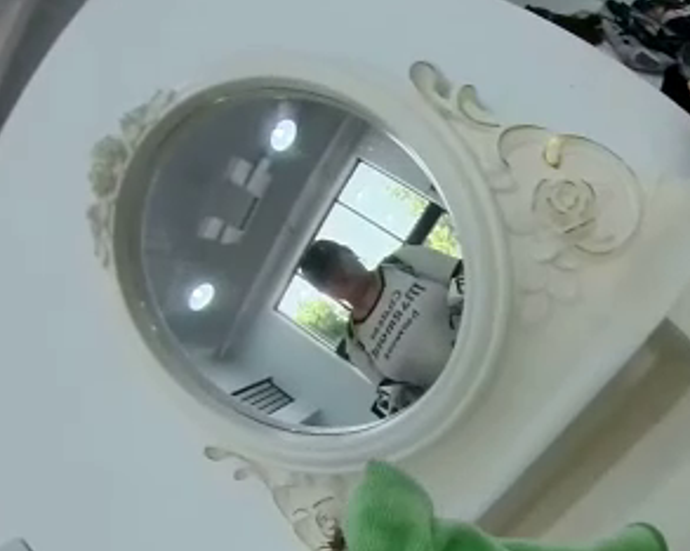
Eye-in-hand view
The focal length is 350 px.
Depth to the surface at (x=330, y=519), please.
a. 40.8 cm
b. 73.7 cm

a

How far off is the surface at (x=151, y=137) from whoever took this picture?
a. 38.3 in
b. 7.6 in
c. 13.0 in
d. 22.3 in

d

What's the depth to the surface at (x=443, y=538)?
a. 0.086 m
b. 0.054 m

a

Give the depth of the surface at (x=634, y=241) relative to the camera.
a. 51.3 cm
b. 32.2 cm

b

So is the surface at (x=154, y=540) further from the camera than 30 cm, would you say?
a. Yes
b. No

a

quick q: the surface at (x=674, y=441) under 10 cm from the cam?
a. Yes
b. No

b

